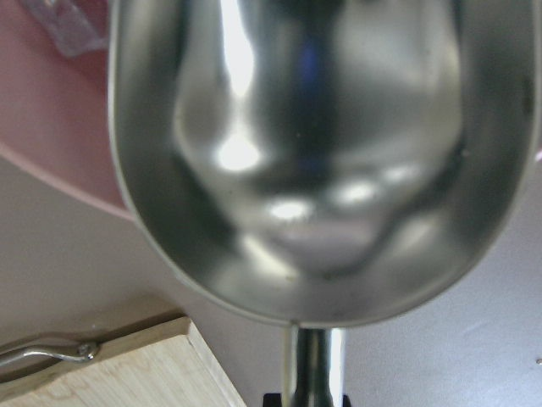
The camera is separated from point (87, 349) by 241 mm.
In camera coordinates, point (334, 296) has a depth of 101 mm.
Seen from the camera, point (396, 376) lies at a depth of 291 mm.
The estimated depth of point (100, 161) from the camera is 124 mm.
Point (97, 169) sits 122 mm from the camera.
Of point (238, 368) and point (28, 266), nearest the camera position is point (28, 266).
